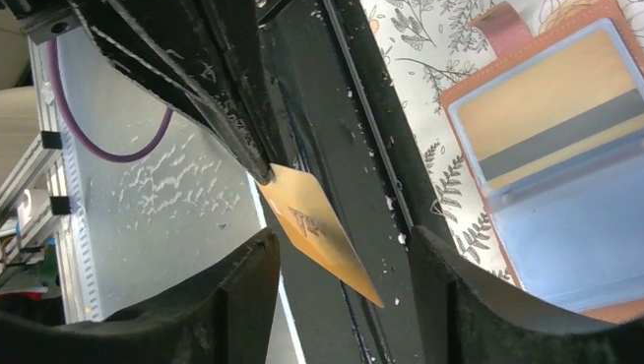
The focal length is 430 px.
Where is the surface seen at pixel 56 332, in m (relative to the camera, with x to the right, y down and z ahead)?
(-0.025, 0.014, 0.041)

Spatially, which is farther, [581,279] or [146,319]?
[581,279]

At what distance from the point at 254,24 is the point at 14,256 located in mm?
815

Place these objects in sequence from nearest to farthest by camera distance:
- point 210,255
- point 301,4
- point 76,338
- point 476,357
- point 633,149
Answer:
1. point 76,338
2. point 476,357
3. point 633,149
4. point 301,4
5. point 210,255

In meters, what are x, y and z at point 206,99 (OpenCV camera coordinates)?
(-0.037, -0.026, 0.138)

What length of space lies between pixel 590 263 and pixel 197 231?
347 mm

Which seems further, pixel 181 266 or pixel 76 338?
pixel 181 266

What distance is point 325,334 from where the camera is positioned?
12.87 inches

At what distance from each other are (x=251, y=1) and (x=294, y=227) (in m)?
0.085

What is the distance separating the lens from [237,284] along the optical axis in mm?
92

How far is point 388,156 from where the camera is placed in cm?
29.9

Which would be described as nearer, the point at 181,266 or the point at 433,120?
the point at 433,120

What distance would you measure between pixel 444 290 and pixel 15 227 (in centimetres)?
88.4

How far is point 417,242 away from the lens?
0.127 metres

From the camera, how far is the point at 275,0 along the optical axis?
364 millimetres

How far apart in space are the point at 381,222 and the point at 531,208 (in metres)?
0.103

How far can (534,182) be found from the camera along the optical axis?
0.225 metres

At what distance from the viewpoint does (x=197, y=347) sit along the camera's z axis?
0.218 ft

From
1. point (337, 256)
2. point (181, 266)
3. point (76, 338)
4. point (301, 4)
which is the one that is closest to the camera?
point (76, 338)

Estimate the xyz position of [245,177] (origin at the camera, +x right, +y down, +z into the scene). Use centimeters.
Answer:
(-6.8, -0.4, 38.9)

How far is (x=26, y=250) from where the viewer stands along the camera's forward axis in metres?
0.734

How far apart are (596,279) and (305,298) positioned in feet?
0.679

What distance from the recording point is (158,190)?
1.591 feet
